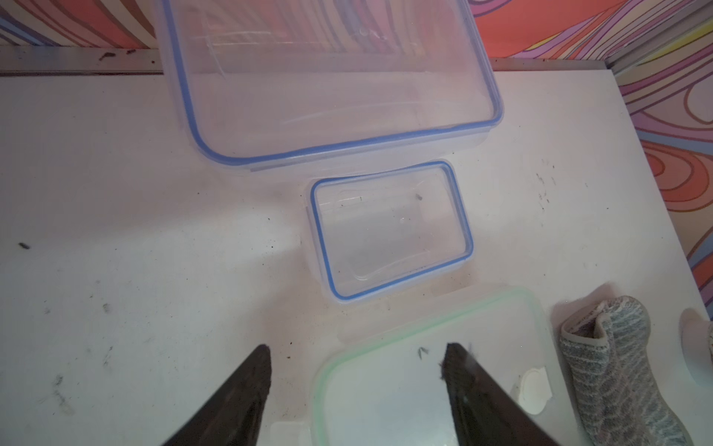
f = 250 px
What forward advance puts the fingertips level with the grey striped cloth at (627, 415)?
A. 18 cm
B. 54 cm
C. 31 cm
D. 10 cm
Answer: D
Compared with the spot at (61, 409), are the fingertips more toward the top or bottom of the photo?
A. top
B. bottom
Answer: A
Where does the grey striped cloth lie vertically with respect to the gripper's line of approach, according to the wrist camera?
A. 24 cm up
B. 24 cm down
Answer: B
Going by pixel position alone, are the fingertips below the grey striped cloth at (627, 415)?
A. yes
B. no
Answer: B
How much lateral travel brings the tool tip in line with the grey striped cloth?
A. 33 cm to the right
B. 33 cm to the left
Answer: A
